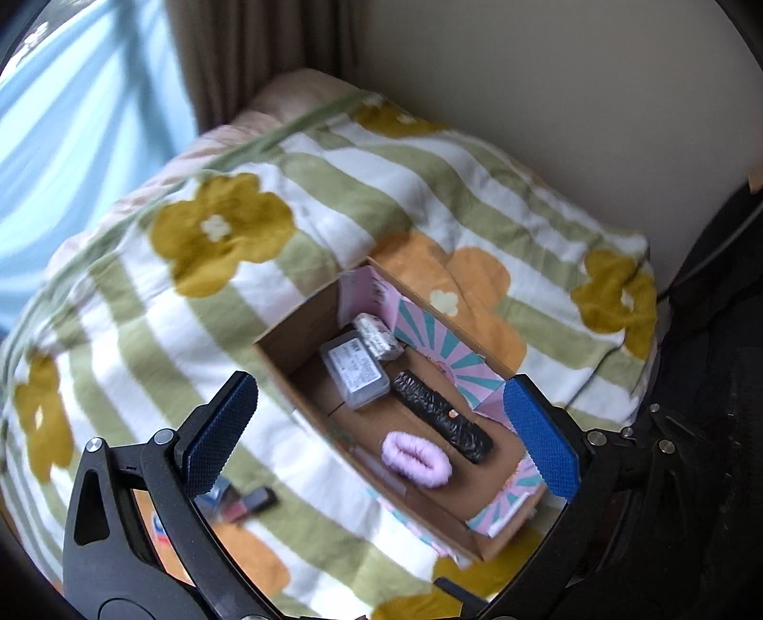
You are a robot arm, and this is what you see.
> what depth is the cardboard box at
0.334 m
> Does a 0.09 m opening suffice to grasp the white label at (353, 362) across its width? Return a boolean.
true
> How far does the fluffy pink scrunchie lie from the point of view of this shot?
0.278 m
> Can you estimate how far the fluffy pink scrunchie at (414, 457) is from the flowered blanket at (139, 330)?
0.419 m
